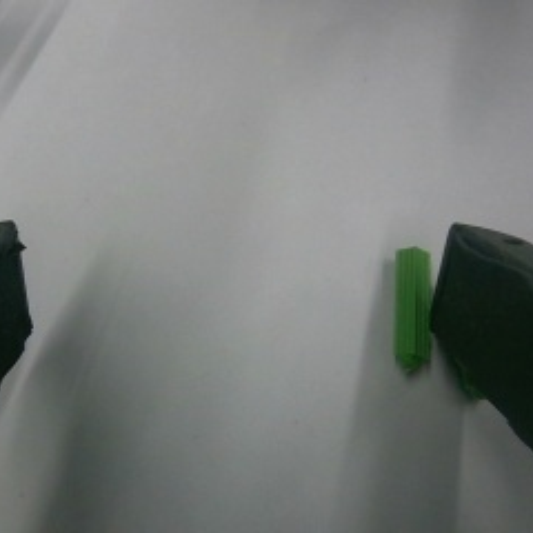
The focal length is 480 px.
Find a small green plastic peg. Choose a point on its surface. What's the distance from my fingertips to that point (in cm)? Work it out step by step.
Where the fingertips would meet: at (218, 245), depth ~ 10.8 cm
Small green plastic peg: at (414, 307), depth ~ 10.1 cm
Ahead = object depth - fingertip depth = 10.1 - 10.8 = -0.7 cm
Right of the fingertips ~ 4.1 cm
Down from the fingertips ~ 1.3 cm
Total distance = sqrt(ahead**2 + right**2 + down**2) = sqrt((-0.7)**2 + 4.1**2 + 1.3**2) = 4.4 cm
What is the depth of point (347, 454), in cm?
9.3
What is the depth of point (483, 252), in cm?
8.1
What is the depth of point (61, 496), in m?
0.092
